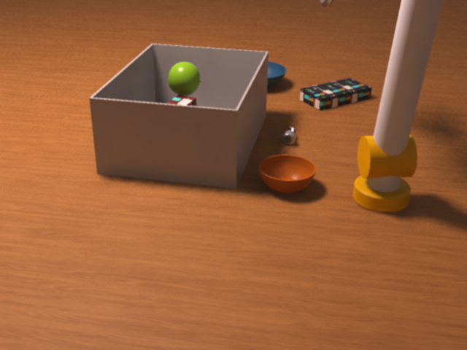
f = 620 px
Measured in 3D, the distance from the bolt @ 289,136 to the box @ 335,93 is 0.3 meters.
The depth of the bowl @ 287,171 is 1.3 meters.
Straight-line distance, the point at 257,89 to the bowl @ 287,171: 0.2 meters.
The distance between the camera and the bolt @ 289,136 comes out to 1.4 meters.
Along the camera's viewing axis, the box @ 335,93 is 1.7 meters out.
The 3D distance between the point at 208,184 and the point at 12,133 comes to 0.5 meters.
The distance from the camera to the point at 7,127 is 1.5 meters.
